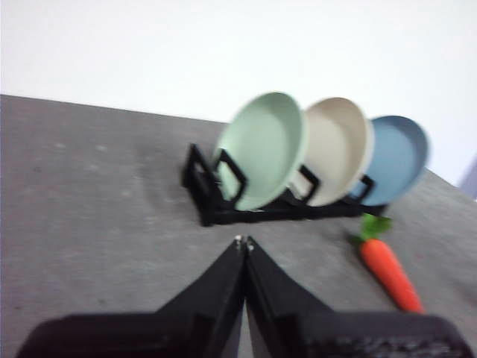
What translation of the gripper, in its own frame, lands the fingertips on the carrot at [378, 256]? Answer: 8.1 inches right, then 8.7 inches down, then 13.0 inches forward
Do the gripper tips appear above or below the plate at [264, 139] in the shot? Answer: below
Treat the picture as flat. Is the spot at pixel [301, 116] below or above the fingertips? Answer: above
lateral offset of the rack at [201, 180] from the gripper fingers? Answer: 2.6 inches left
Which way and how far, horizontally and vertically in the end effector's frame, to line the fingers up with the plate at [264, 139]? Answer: 1.3 inches right, then 2.5 inches down
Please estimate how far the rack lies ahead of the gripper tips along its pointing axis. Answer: ~15.1 inches
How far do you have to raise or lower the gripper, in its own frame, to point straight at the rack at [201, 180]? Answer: 4.6 inches down
